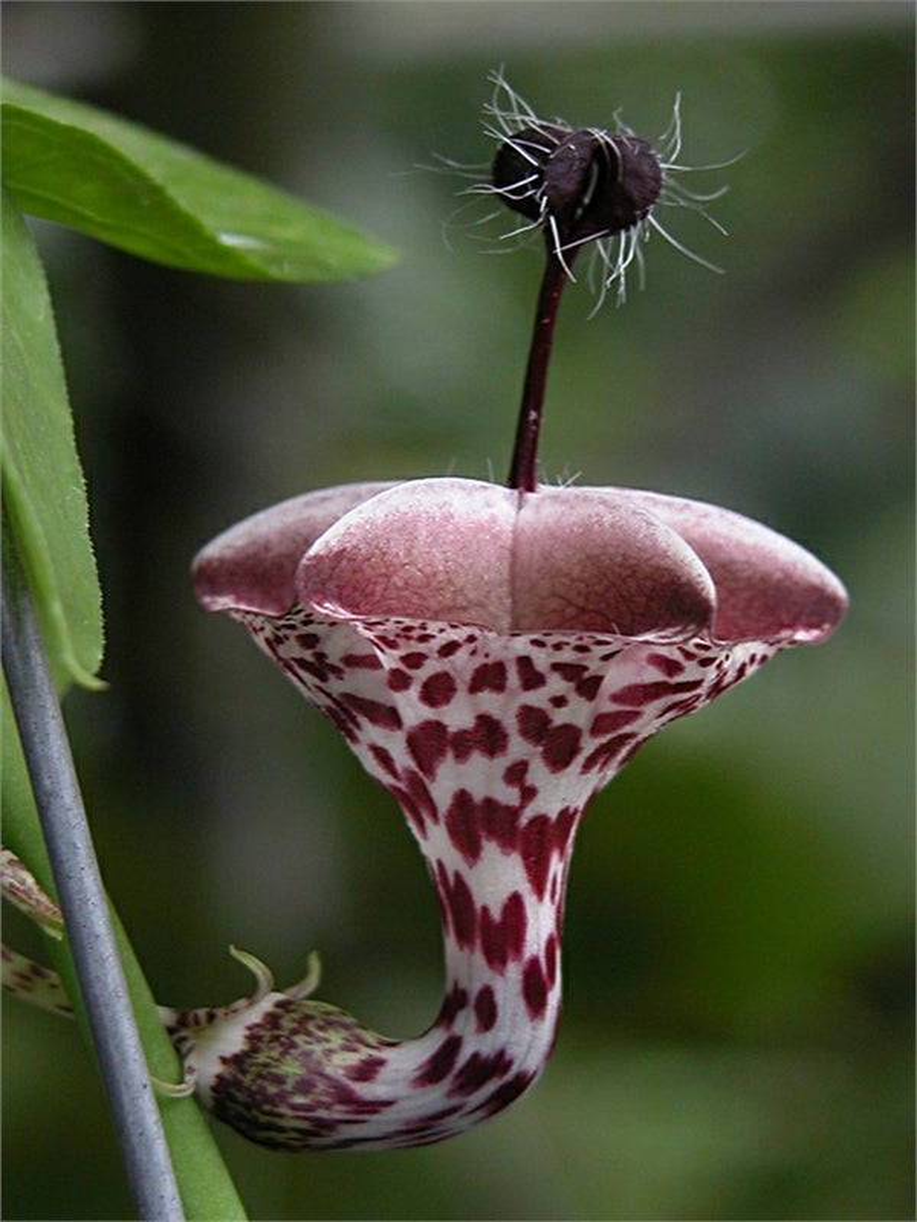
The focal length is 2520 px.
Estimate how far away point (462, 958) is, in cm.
10.8
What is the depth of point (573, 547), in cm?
10.1
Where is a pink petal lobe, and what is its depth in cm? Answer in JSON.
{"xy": [754, 573], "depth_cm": 10.9}
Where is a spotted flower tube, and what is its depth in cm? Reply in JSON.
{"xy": [485, 717], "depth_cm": 10.4}
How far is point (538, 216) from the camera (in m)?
0.11
